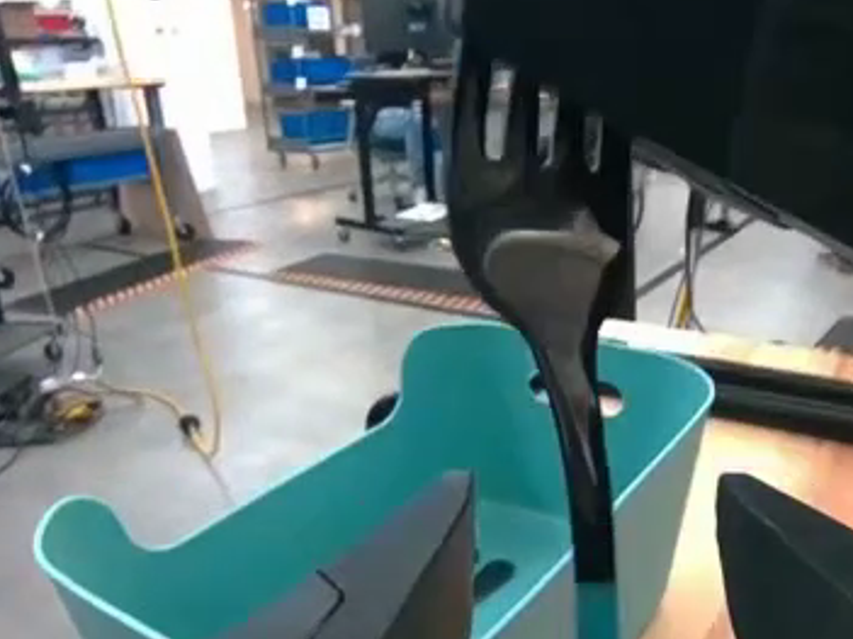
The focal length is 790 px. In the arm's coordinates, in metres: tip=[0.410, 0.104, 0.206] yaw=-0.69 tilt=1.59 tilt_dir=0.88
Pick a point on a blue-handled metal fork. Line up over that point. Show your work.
Blue-handled metal fork: at (555, 338)
Where the gripper would land: (599, 504)
Gap right in the picture ≈ -0.006 m
Gap up in the picture ≈ 0.014 m
Picture right, in the arm's axes = (cos(yaw), sin(yaw)) = (cos(-0.69), sin(-0.69)) = (0.771, -0.637)
Picture up, in the arm's axes = (-sin(yaw), cos(yaw)) = (0.637, 0.771)
Move = gap right × picture right + gap up × picture up = -0.006 × (0.771, -0.637) + 0.014 × (0.637, 0.771) = (0.004, 0.015) m
New position = tip + move = (0.410, 0.104) + (0.004, 0.015) = (0.414, 0.119) m
Distance to move = √(0.004² + 0.015²) = 0.016 m
Lined up already (within 0.02 m)? 0.016 < 0.02, so yes
